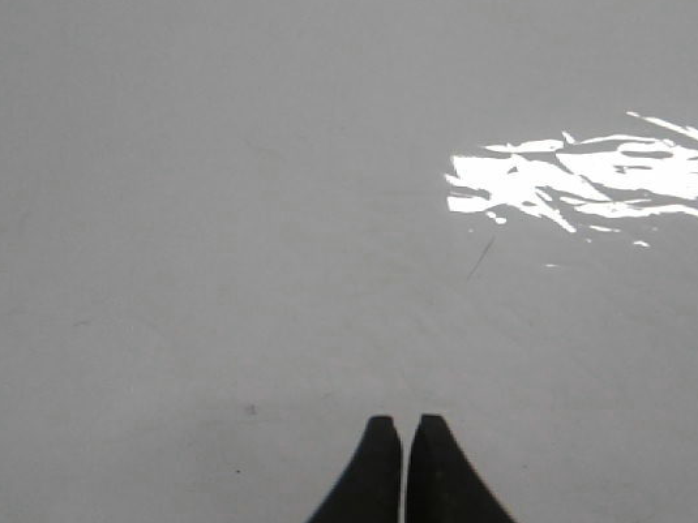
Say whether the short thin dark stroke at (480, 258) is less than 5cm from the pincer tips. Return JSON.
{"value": false}

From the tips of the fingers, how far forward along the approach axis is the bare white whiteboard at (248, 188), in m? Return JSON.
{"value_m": 0.121}

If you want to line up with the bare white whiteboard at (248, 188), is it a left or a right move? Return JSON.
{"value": "left"}

